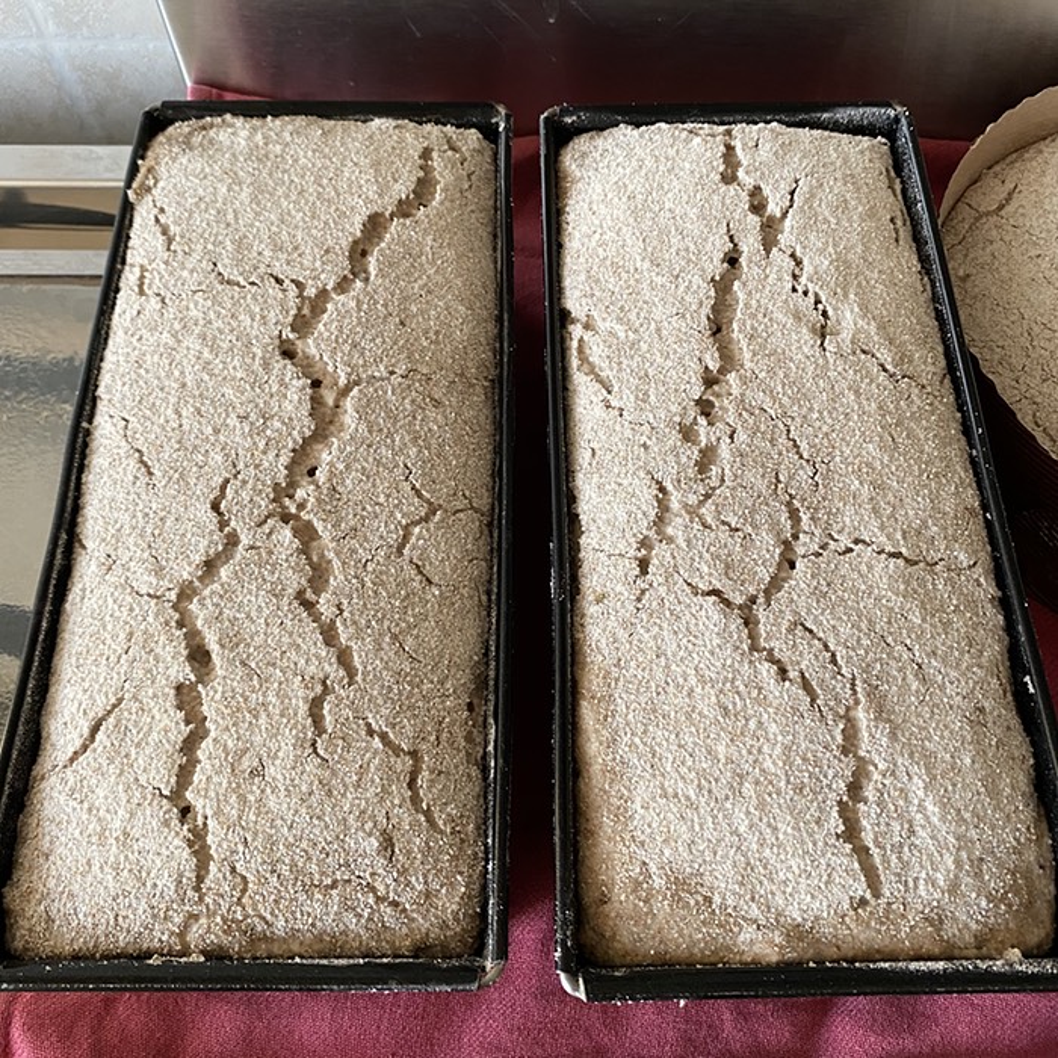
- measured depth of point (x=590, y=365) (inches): 21.1
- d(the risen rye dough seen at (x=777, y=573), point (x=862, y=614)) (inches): 1.1
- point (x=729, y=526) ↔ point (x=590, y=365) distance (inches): 2.9
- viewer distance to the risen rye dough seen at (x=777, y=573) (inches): 19.5
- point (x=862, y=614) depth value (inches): 19.2
